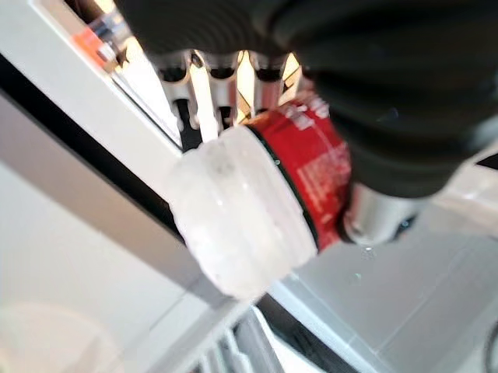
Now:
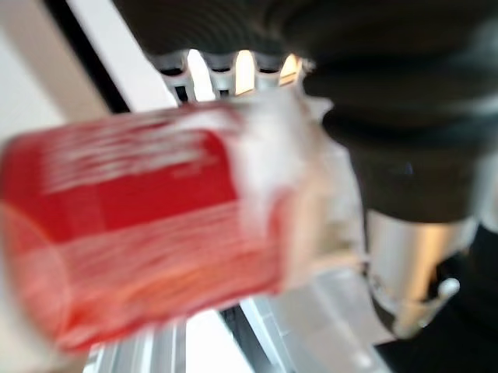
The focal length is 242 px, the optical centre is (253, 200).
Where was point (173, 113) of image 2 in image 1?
moved
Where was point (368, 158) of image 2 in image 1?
on the gripper
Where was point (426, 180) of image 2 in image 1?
on the gripper
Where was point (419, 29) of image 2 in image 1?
on the gripper
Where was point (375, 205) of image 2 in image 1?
on the gripper
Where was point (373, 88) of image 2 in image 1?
on the gripper
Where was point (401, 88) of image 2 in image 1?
on the gripper
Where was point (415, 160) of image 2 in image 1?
on the gripper
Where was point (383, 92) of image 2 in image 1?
on the gripper
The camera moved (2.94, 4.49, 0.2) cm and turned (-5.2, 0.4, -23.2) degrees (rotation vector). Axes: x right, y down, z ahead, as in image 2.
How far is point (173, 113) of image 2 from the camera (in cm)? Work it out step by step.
In image 1: it moved, so can't triangulate
Estimated depth ≈ 7.2 cm
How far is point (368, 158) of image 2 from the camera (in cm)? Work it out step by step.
In image 1: it moves with the camera, so can't triangulate
Estimated depth ≈ 6.2 cm
